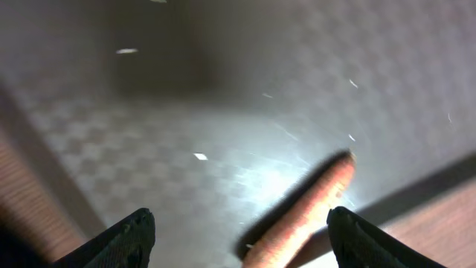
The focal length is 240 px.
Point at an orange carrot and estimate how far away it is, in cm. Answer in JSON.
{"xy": [285, 238], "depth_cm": 18.2}
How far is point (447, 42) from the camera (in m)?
0.18
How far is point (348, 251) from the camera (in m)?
0.08
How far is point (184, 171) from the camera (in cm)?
18.4
